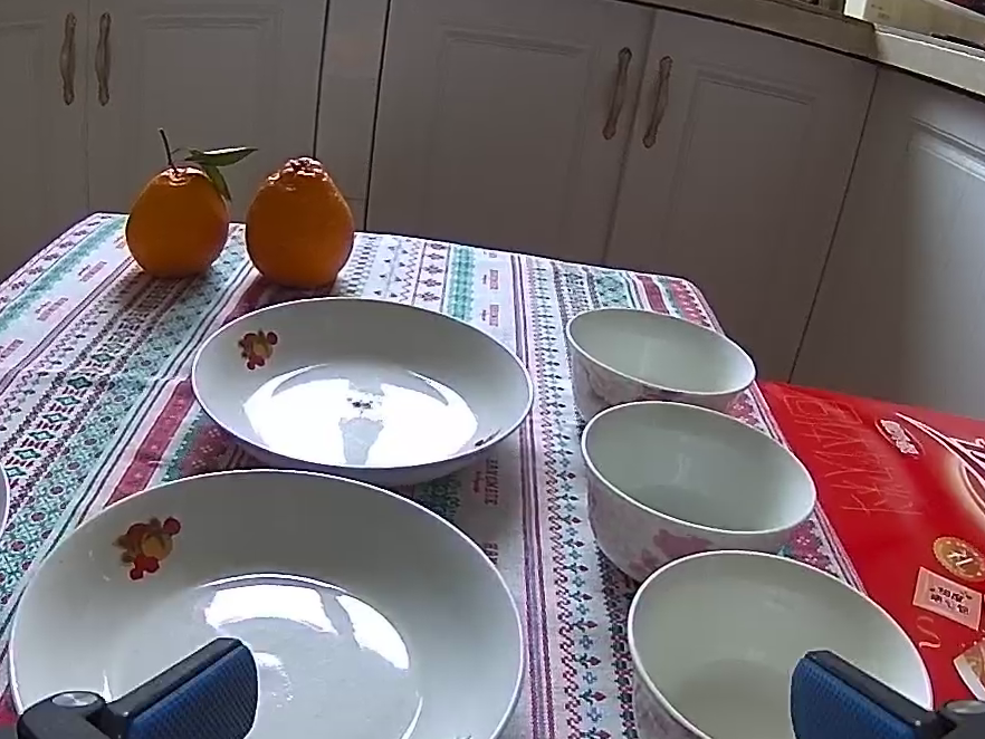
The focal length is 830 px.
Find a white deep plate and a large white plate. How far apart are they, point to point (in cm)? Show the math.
White deep plate: at (378, 623), depth ≈ 31.7 cm
Large white plate: at (378, 392), depth ≈ 47.0 cm
Difference in the image plane ≈ 10.6 cm
Depth difference = 47.0 - 31.7 = 15.3 cm
Distance = sqrt(difference in the image plane^2 + depth difference^2) = sqrt(10.6^2 + 15.3^2) = 18.6 cm
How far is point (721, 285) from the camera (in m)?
1.33
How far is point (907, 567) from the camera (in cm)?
43.6
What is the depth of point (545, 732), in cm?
29.2
